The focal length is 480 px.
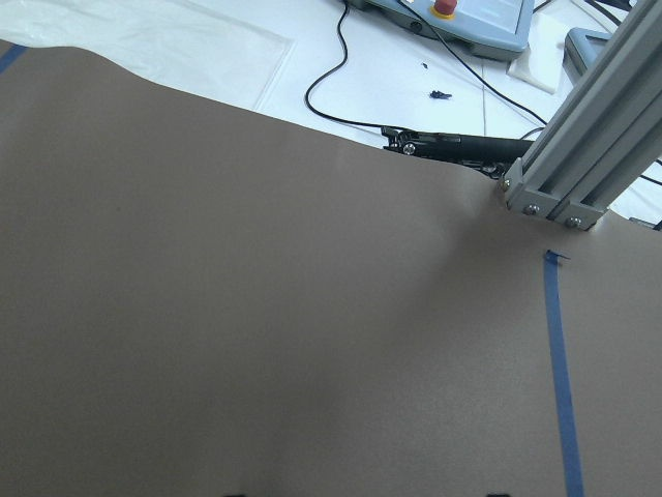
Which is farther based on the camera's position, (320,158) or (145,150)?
(320,158)

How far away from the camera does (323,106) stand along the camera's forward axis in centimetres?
54.2

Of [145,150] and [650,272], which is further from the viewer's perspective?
[650,272]

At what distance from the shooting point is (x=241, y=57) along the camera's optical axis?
0.560 m

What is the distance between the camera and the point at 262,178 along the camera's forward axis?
32.2 cm

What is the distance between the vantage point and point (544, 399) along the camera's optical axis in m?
0.272

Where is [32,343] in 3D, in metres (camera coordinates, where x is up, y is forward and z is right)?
(-0.045, 0.232, -0.145)

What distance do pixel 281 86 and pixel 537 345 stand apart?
1.300 feet

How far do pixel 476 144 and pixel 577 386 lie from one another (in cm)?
25.5

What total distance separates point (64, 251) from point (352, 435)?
0.183 m

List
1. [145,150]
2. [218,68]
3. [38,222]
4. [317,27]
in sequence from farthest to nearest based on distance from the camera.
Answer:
[317,27], [218,68], [145,150], [38,222]

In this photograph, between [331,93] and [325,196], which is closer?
[325,196]

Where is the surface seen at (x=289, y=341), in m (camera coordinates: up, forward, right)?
(-0.049, 0.260, -0.023)

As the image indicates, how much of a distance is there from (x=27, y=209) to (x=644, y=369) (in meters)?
0.382

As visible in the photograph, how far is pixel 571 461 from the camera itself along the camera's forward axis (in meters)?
0.255

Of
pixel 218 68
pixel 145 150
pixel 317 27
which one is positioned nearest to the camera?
pixel 145 150

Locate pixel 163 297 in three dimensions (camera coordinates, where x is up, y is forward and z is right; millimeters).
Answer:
(-25, 260, -90)

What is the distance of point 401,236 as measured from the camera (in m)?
0.318

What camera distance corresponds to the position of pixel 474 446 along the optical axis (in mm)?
248

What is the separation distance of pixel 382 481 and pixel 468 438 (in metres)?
0.053

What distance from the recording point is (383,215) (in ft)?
1.068

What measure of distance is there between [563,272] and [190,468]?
0.263m

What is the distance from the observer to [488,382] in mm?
271
